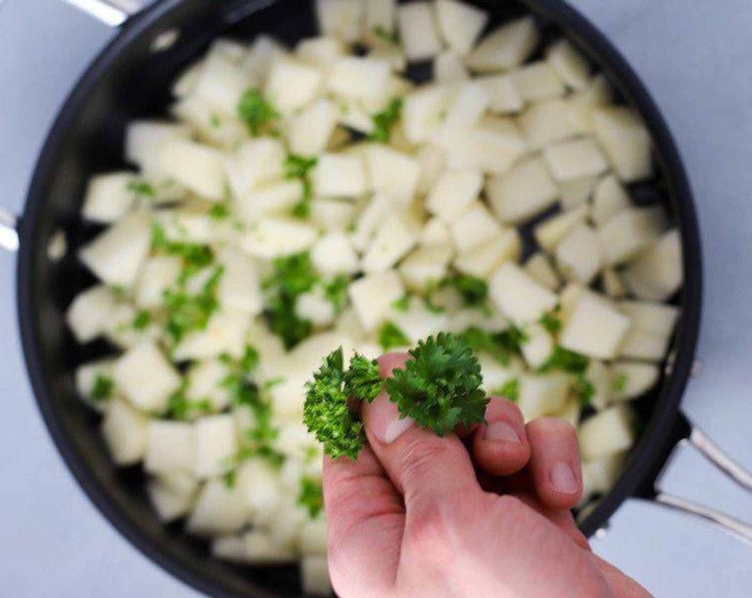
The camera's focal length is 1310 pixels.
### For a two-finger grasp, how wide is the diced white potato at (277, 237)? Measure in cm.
1.5 cm wide.

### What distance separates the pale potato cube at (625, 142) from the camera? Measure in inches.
Close to 19.5 in.

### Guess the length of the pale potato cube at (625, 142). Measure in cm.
It's about 3.0 cm long.

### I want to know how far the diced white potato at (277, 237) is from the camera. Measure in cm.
Depth: 50.3 cm.

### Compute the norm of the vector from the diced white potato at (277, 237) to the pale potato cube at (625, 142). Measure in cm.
Around 13.7 cm, point to point.

